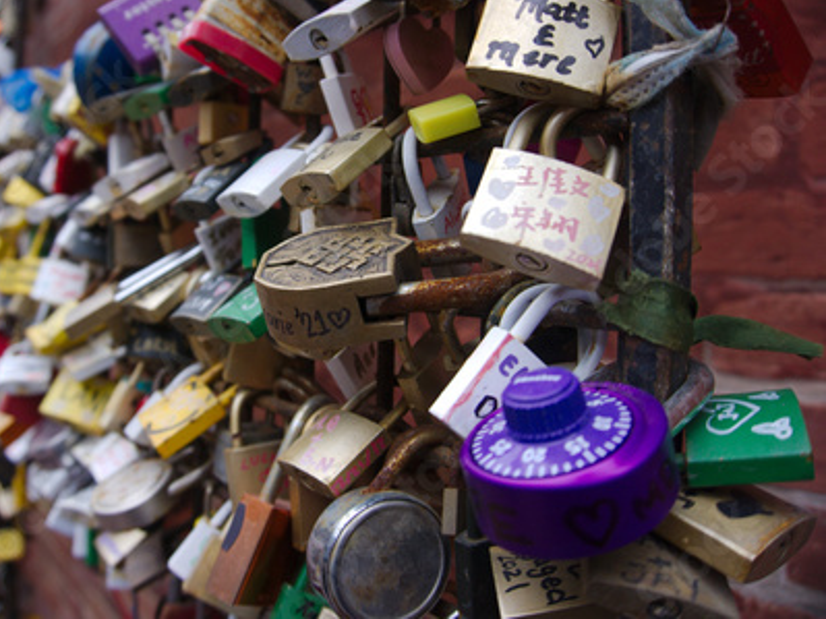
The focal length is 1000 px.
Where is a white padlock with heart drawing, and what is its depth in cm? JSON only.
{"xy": [545, 208], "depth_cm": 25.2}
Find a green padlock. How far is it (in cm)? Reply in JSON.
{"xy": [748, 441], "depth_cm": 25.0}
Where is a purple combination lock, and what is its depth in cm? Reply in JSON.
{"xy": [570, 466], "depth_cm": 23.0}
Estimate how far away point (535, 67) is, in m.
0.265
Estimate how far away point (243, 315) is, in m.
0.356
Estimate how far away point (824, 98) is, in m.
0.364
